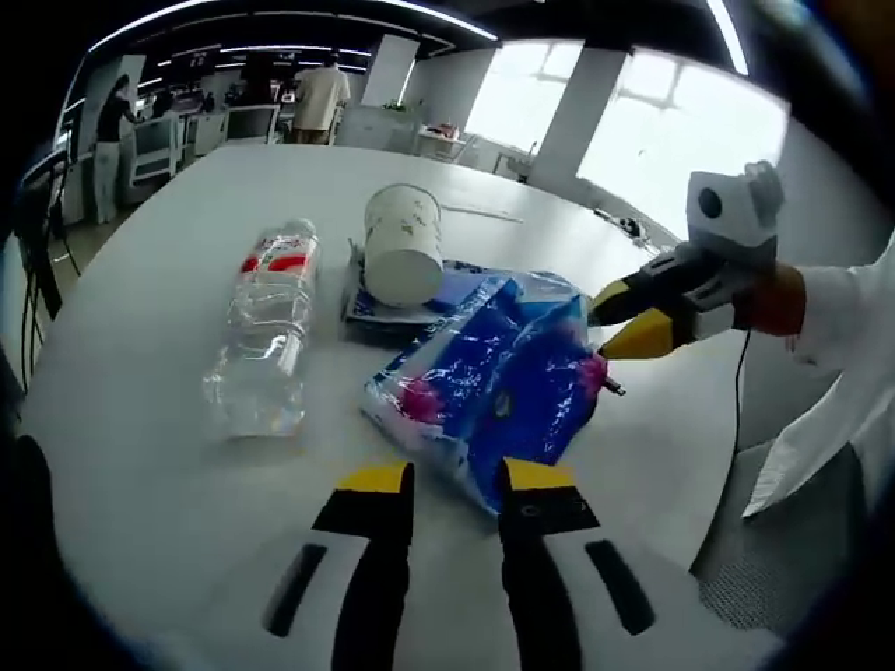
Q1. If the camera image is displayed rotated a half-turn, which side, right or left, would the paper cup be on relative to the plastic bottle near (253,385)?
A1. left

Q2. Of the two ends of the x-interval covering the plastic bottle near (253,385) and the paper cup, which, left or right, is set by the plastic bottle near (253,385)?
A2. left

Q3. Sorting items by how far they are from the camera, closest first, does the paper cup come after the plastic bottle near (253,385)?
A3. yes

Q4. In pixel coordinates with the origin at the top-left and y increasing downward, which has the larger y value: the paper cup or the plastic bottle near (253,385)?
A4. the plastic bottle

